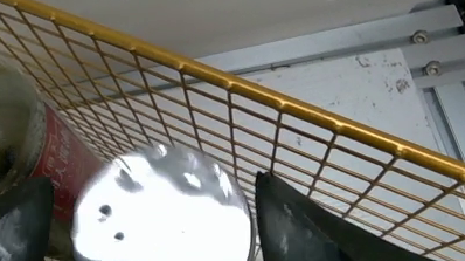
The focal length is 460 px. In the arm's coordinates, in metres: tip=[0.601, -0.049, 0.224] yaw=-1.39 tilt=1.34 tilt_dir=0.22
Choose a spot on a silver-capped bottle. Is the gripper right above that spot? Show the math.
Silver-capped bottle: pixel (165, 237)
Going straight down, the gripper lands at: (154, 185)
Offset right in the picture ≈ 0.003 m
Offset up in the picture ≈ -0.016 m
Picture right, in the arm's axes = (cos(yaw), sin(yaw)) = (cos(-1.39), sin(-1.39)) = (0.180, -0.984)
Picture up, in the arm's axes = (-sin(yaw), cos(yaw)) = (0.984, 0.180)
Move = offset right * picture right + offset up * picture up = 0.003 * (0.180, -0.984) + (-0.016) * (0.984, 0.180) = (-0.015, -0.006) m
New position = tip + move = (0.601, -0.049) + (-0.015, -0.006) = (0.586, -0.055) m
Distance to move = sqrt((-0.015)^2 + (-0.006)^2) = 0.016 m
Lined up (within 0.02 m)? 0.016 < 0.02, so yes
